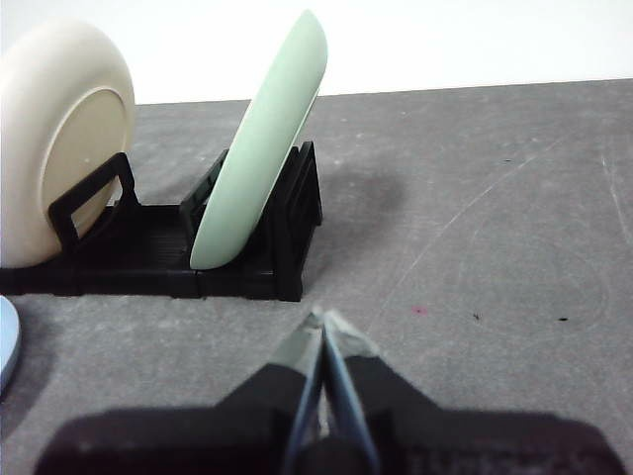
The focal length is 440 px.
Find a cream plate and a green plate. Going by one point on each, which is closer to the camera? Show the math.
Cream plate: pixel (60, 149), depth ~ 30.8 cm
Green plate: pixel (263, 139), depth ~ 24.2 cm
Comparison: 24.2 < 30.8
Answer: green plate
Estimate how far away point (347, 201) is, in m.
0.44
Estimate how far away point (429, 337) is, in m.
0.28
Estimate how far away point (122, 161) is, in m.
0.40
